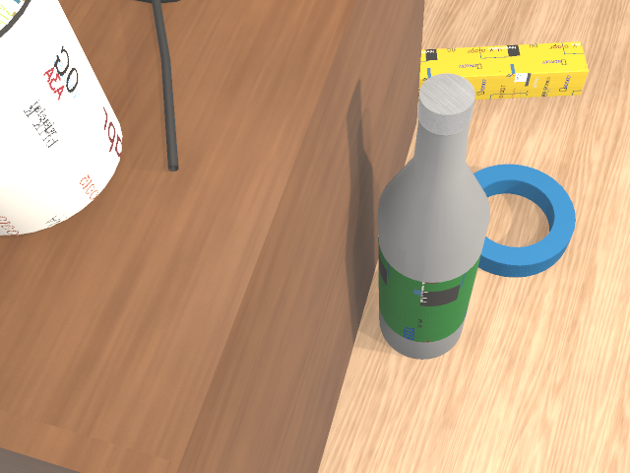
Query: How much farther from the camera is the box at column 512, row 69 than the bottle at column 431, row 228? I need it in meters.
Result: 0.288 m
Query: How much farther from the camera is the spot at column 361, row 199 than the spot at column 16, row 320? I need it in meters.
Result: 0.226 m
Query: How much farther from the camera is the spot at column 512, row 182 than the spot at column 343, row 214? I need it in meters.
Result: 0.236 m
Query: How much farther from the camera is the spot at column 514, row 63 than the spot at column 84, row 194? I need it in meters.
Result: 0.443 m
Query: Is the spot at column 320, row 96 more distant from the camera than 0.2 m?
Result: yes
